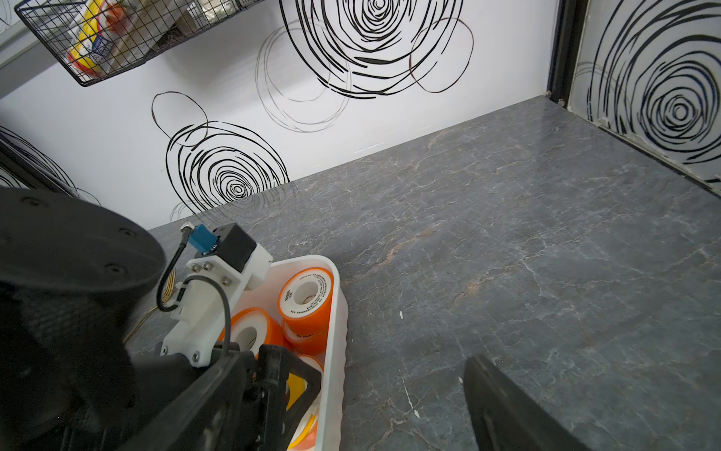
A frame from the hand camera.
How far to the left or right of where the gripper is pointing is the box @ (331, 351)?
0.020 metres to the left
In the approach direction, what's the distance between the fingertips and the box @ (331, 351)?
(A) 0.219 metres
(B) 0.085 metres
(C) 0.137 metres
B
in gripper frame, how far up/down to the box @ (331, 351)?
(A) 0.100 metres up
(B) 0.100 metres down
B
